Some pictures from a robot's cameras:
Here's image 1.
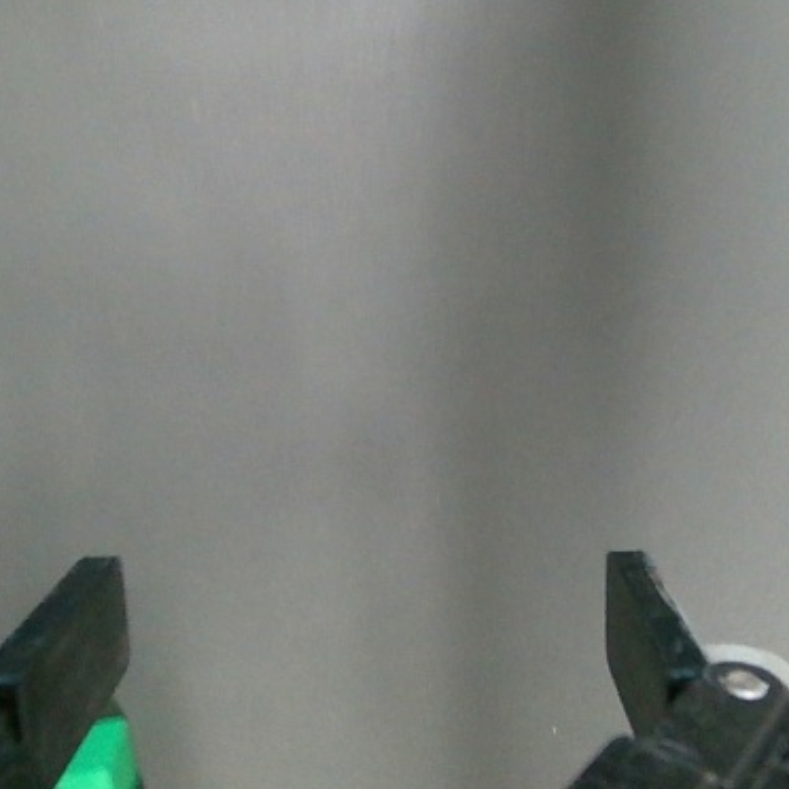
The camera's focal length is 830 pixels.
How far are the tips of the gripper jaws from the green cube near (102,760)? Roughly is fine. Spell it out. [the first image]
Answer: Twenty-nine centimetres.
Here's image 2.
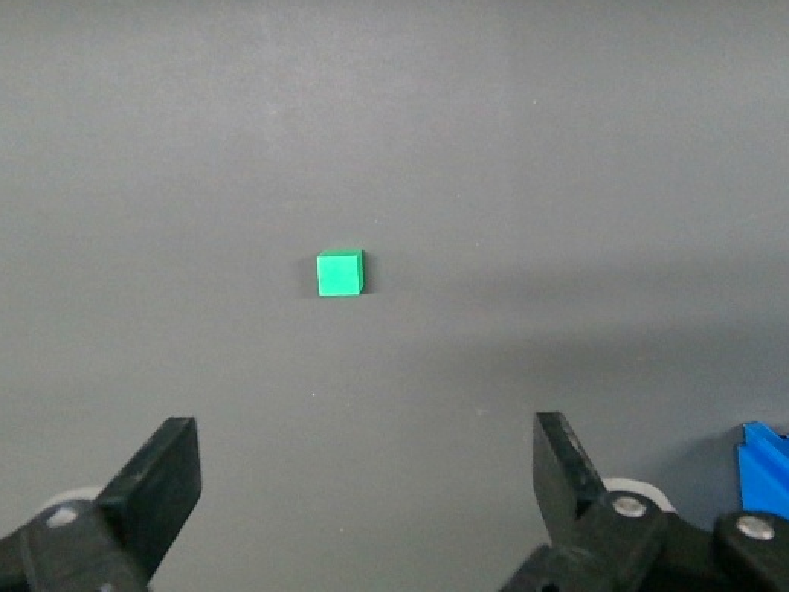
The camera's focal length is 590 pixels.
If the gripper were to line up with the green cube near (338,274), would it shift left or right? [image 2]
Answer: Left.
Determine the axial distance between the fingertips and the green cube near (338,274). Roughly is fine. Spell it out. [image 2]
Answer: Thirty-six centimetres.
